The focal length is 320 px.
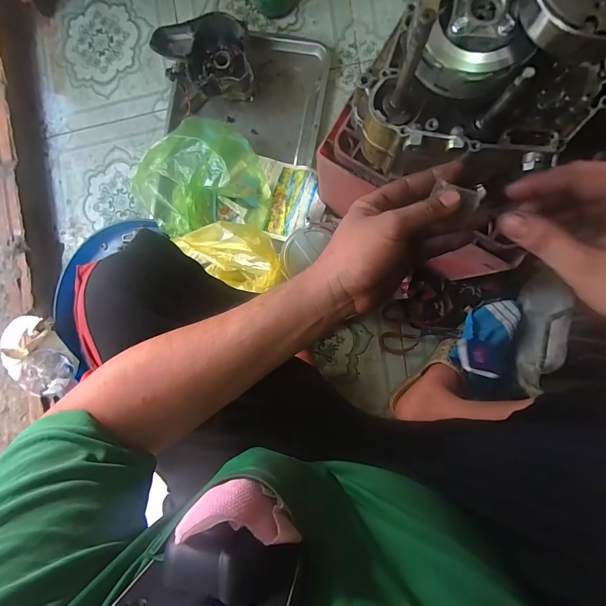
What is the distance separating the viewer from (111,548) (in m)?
0.168

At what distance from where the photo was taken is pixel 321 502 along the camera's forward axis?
21.5 centimetres

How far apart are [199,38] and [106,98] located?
0.287 metres

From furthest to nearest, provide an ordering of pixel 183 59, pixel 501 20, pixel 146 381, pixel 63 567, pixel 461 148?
pixel 183 59, pixel 461 148, pixel 501 20, pixel 146 381, pixel 63 567

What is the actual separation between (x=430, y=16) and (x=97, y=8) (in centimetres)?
92.1

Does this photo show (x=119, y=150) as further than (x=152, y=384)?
Yes

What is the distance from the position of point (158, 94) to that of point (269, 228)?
0.432 metres

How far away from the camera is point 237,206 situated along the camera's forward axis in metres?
0.702

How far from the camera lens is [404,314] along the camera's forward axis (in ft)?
2.251

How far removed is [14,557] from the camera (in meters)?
0.145

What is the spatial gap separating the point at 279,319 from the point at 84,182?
782mm

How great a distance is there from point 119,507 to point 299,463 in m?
0.126

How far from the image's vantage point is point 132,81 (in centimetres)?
75.7

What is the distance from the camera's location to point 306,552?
0.171 m

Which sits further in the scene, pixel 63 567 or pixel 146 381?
pixel 146 381

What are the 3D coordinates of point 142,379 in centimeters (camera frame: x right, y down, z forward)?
(-12.4, 5.9, 23.8)

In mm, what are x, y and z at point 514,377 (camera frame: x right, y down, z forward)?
(392, 140, 608)

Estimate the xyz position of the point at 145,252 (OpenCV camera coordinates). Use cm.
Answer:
(-16.4, -5.2, 32.2)

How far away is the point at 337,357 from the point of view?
2.314 feet

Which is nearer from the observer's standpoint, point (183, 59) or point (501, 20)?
point (501, 20)

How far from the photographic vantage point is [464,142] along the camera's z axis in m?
0.346

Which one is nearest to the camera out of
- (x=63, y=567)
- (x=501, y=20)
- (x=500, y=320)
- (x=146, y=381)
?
(x=63, y=567)

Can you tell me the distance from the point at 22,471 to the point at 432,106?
472 millimetres
